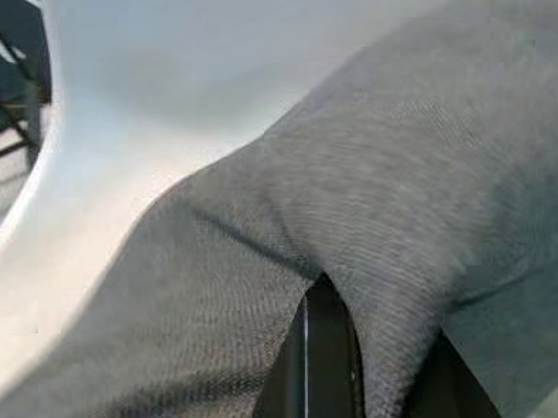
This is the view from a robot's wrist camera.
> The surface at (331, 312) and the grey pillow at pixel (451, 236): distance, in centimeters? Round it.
Just about 2 centimeters.
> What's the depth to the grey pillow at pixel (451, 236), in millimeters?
Looks like 80 millimeters.
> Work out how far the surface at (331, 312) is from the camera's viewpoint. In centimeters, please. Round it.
About 8 centimeters from the camera.
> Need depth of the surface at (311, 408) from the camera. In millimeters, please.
Somewhere near 67 millimeters.
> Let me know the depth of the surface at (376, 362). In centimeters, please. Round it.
Depth: 7 centimeters.
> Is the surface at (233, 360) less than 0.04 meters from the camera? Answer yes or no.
No
